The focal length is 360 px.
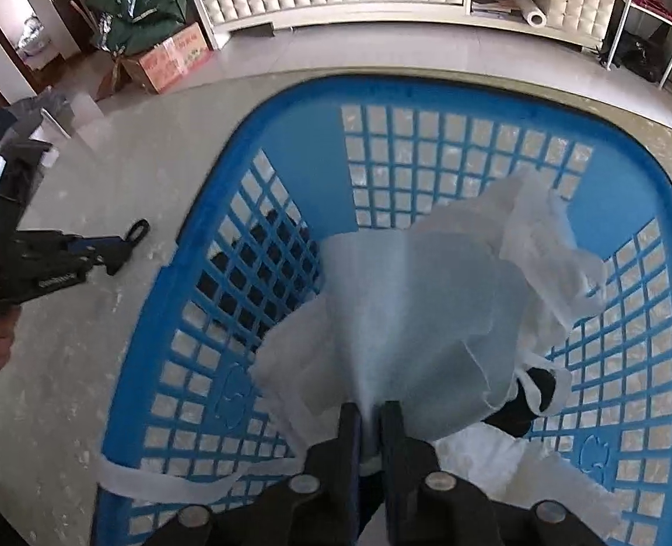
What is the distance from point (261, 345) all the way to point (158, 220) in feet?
0.719

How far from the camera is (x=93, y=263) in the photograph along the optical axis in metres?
0.232

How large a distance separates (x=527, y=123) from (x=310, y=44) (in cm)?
136.5

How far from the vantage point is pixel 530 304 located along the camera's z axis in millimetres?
122

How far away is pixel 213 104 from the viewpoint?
14.54 inches

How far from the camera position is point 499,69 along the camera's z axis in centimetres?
98.6

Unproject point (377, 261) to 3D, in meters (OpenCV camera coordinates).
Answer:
(0.015, -0.004, 0.129)

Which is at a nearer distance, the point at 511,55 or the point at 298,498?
the point at 298,498

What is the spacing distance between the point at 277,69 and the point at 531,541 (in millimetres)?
1372

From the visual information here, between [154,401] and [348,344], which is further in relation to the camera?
[348,344]

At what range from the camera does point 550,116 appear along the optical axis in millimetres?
116

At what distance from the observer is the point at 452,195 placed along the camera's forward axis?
0.543 feet

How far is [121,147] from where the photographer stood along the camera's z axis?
377 millimetres

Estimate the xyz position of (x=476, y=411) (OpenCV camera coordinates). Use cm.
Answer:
(4.9, 4.8, 11.1)

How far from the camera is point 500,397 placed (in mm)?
113

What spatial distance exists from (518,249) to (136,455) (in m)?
0.147

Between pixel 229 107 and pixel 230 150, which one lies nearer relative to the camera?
pixel 230 150

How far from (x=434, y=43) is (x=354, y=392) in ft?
4.513

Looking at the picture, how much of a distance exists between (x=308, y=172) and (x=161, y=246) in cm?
17.9

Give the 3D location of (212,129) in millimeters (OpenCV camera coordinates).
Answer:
(-132, -155, 344)

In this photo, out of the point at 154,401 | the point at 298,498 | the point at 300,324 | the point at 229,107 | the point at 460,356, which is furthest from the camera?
the point at 229,107

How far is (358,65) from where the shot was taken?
42.05 inches

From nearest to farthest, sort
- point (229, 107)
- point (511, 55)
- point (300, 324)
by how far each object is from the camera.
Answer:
point (300, 324)
point (229, 107)
point (511, 55)
